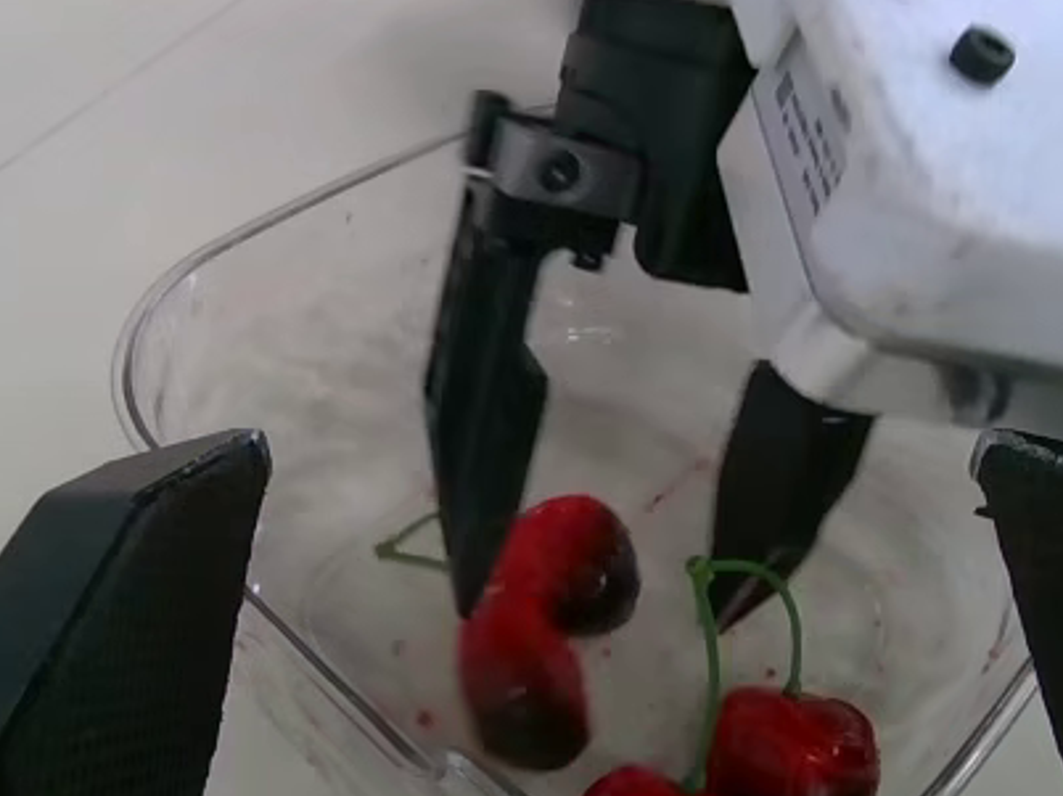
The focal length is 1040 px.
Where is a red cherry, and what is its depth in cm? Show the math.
Position in the image: (794, 762)
Endpoints: (709, 762), (877, 787)
Apparent size = sqrt((877 - 709)^2 + (787 - 762)^2) = 170 px
Real size: about 2.8 cm
Distance from the camera = focal length * real size / apparent size = 1040 * 2.8 / 170 = 17.1 cm
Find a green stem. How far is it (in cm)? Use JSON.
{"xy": [770, 577], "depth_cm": 19.4}
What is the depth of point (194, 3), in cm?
42.9
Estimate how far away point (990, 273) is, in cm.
8.7
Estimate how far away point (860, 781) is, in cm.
17.3
